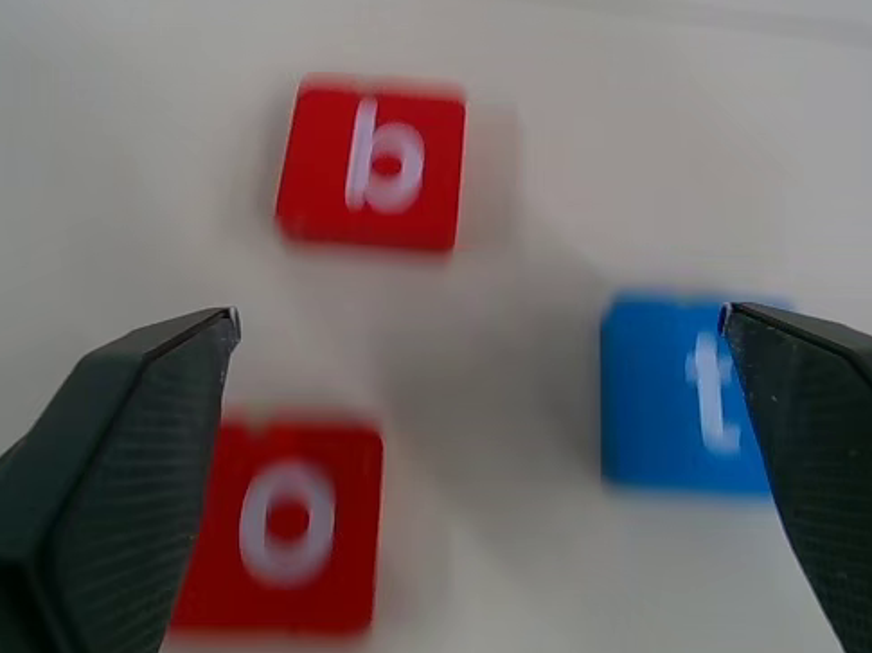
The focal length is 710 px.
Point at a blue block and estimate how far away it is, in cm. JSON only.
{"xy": [676, 421], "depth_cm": 11.0}
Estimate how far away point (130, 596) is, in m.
0.068
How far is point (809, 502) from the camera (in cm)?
8.1
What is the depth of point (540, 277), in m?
0.137
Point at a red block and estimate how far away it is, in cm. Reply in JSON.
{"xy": [284, 556], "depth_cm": 10.2}
